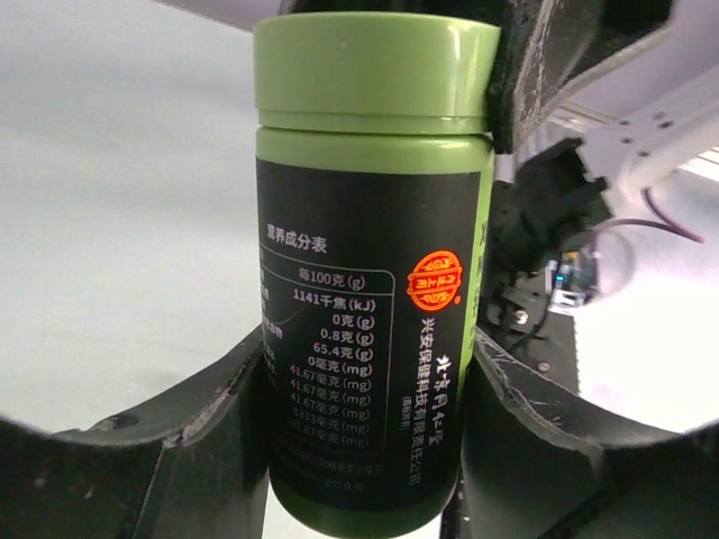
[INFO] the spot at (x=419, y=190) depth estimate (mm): 81
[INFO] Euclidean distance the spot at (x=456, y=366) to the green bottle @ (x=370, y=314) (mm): 24
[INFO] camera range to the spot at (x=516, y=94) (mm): 85
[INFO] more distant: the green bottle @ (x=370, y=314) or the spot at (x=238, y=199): spot at (x=238, y=199)
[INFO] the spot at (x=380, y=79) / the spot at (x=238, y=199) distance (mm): 450
